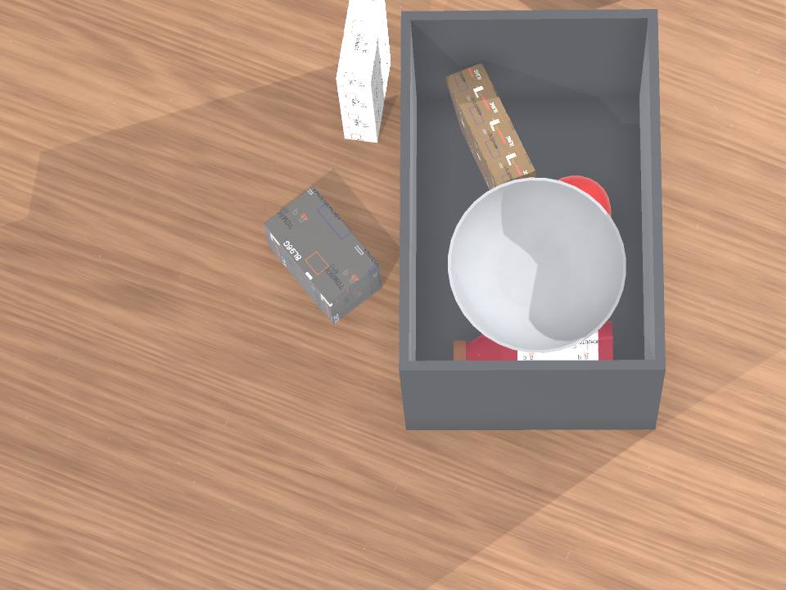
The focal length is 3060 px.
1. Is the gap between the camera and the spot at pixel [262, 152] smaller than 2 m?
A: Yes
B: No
B
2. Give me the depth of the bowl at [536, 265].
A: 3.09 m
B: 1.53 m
A
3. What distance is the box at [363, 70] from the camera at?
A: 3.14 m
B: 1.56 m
A
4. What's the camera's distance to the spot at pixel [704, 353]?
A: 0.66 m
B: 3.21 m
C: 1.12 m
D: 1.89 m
B
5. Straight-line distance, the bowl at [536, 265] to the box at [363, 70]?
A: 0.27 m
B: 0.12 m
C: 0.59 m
A
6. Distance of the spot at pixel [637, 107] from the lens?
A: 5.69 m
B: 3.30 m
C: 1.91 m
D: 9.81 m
B
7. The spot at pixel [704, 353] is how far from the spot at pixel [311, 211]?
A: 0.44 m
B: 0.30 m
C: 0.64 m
A
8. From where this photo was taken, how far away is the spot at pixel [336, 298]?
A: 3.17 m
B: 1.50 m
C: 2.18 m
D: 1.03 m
A
